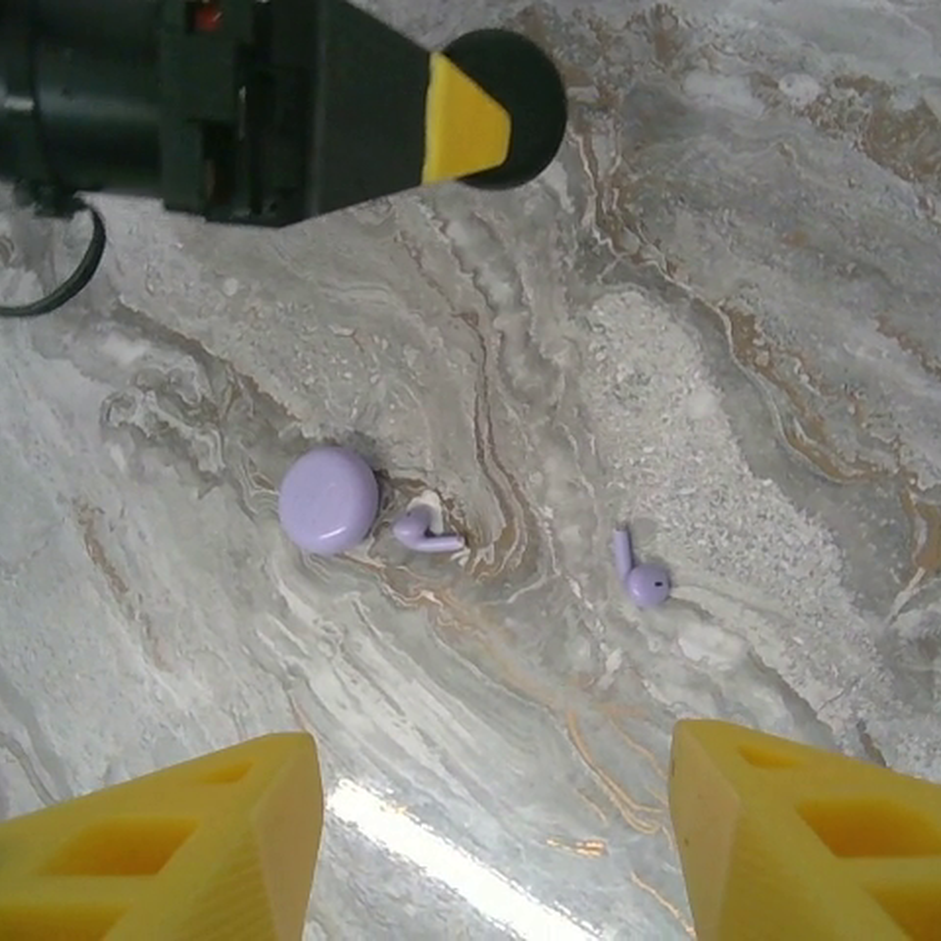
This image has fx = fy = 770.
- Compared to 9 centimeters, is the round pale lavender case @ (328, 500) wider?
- no
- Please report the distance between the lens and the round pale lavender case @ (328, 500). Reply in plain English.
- Looking through the camera, the round pale lavender case @ (328, 500) is about 34.2 centimeters away.
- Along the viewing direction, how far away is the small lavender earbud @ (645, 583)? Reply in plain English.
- The camera is separated from the small lavender earbud @ (645, 583) by 29.0 centimeters.
